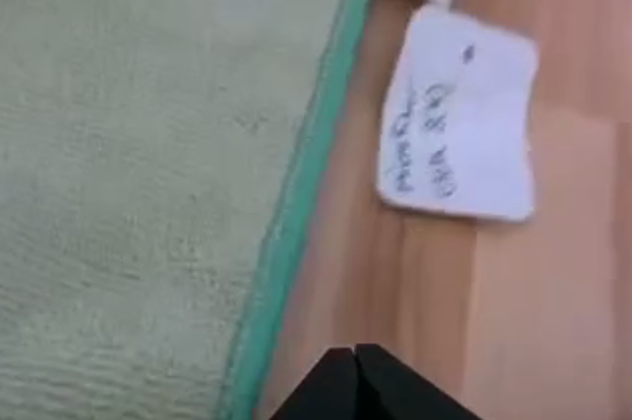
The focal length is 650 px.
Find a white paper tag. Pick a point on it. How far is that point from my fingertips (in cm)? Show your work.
Where the fingertips would meet: pixel (350, 375), depth ~ 11.0 cm
White paper tag: pixel (455, 111), depth ~ 15.0 cm
Ahead = object depth - fingertip depth = 15.0 - 11.0 = 4.0 cm
Right of the fingertips ~ 2.8 cm
Down from the fingertips ~ -5.4 cm
Total distance = sqrt(ahead**2 + right**2 + down**2) = sqrt(4.0**2 + 2.8**2 + (-5.4)**2) = 7.3 cm
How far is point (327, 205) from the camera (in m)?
0.136
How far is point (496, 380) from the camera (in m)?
0.127
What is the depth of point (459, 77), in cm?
15.4
